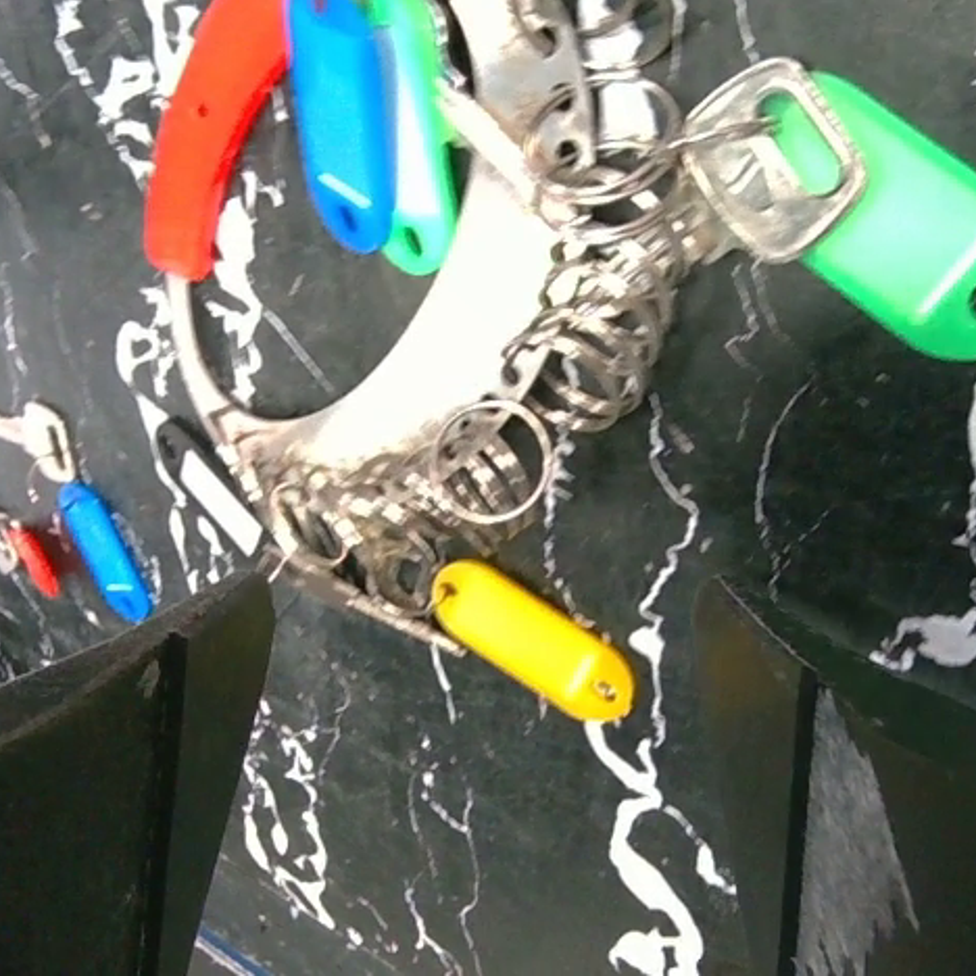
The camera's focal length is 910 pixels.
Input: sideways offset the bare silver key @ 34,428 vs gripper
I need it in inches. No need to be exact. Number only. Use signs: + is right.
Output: -6
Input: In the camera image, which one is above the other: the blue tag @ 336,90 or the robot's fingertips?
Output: the blue tag @ 336,90
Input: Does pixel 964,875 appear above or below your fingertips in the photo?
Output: below
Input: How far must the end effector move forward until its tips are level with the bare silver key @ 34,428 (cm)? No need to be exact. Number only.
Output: 11
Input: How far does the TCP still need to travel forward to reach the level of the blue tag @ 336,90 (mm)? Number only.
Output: 60
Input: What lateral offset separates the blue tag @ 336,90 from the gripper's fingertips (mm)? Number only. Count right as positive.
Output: -22
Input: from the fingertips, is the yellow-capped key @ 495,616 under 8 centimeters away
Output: yes
